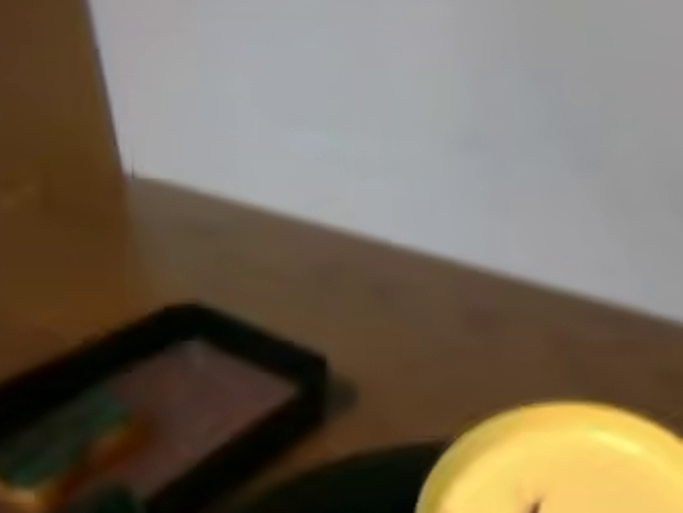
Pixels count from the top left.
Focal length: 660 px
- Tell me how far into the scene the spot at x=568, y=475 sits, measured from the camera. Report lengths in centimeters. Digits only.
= 40.3
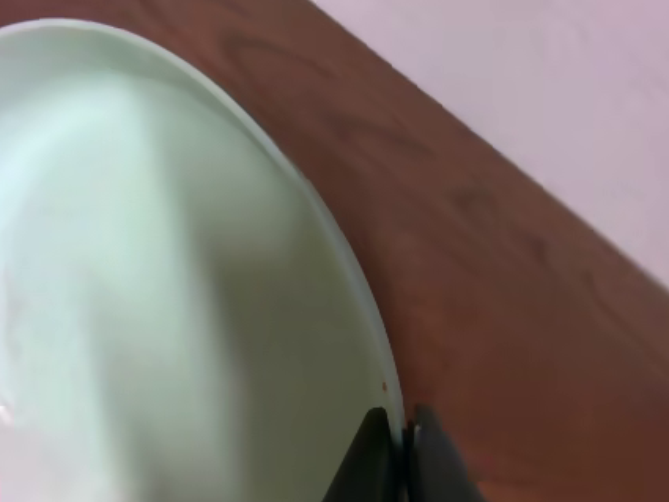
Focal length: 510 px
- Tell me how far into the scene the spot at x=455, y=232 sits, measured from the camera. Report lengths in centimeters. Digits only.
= 45.3
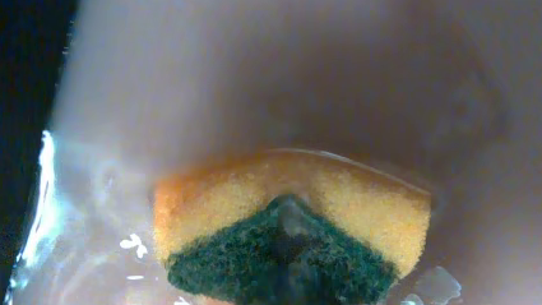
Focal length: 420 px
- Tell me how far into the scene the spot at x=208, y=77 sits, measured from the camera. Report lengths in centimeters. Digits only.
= 8.8
